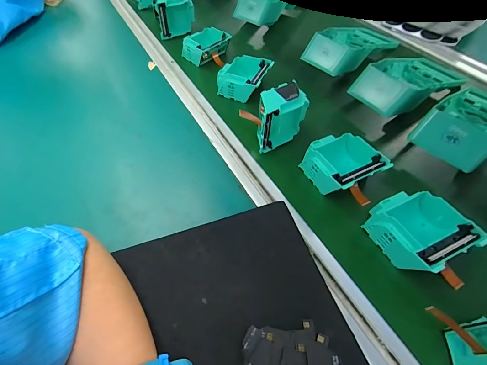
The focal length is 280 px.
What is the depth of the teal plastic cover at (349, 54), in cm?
49.5
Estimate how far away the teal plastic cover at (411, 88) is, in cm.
42.8
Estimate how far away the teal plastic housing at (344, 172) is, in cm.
34.1
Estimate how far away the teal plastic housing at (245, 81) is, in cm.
47.2
